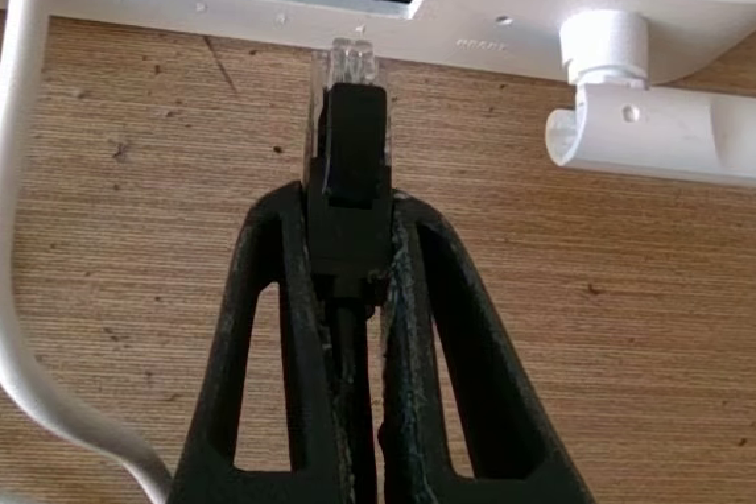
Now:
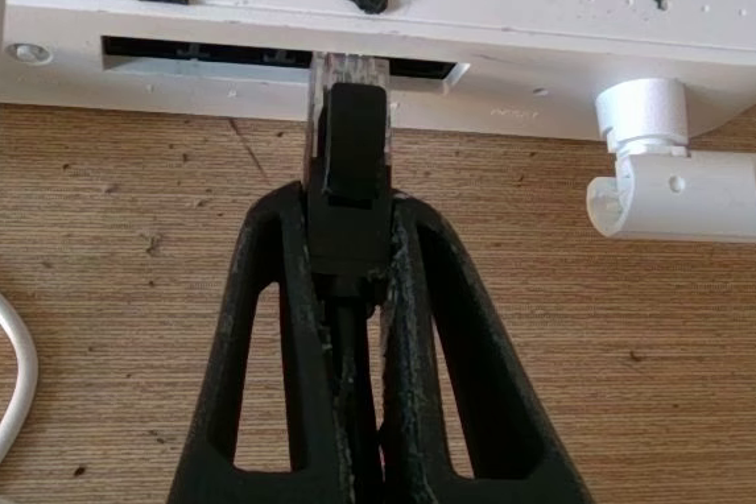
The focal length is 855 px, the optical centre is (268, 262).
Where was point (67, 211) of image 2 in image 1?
[36, 114]
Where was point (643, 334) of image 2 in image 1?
[601, 268]
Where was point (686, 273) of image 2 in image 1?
[650, 212]
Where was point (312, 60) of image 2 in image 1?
out of view
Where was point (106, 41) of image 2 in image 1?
out of view
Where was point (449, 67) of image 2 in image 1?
out of view
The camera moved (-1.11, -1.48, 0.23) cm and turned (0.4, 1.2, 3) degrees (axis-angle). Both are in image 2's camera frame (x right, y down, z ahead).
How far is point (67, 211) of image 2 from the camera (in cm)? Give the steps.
Same point in image 1: (36, 114)
Lens distortion: small
Without the rotation = (36, 114) rotated by (-0.4, -1.2, -3) degrees = (10, 132)
Parallax in y = 132 - 211 = -79 px
Pixels from centre = 132 - 262 = -130 px
Depth = (focal length · move down - pixels from centre · move ahead) / parallax = (855 · (-1.48) - (-130) · 0.23) / (-79) = (-1265.4 - (-29.9)) / (-79) = -1235.5 / (-79) = 15.6 cm
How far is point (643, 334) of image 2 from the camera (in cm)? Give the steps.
Same point in image 1: (601, 268)
Lens distortion: small
Without the rotation = (601, 268) rotated by (-0.4, -1.2, -3) degrees = (581, 257)
Parallax in y = 257 - 334 = -77 px
Pixels from centre = 257 - 262 = -5 px
Depth = (focal length · move down - pixels from centre · move ahead) / parallax = (855 · (-1.48) - (-5) · 0.23) / (-77) = (-1265.4 - (-1.15)) / (-77) = -1264.25 / (-77) = 16.4 cm
